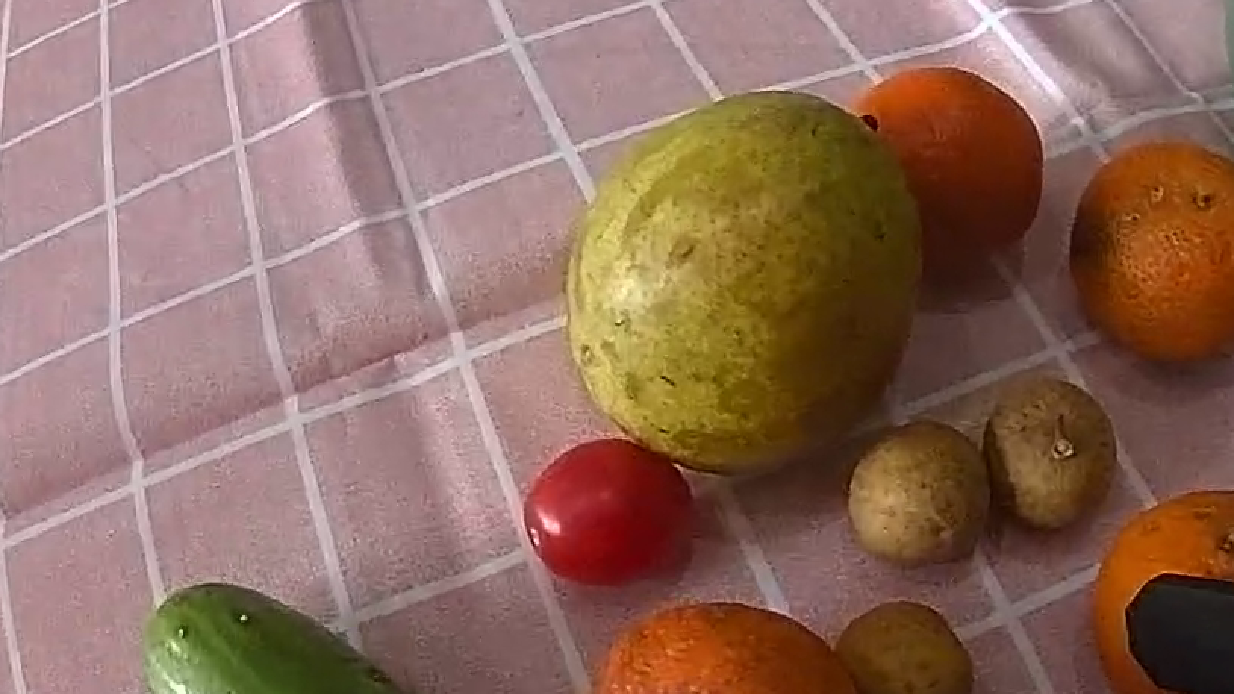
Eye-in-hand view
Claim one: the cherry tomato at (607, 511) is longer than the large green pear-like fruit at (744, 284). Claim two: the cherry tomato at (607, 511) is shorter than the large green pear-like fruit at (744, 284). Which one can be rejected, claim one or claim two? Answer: Claim one.
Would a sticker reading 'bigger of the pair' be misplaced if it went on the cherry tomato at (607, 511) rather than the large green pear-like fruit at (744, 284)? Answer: Yes.
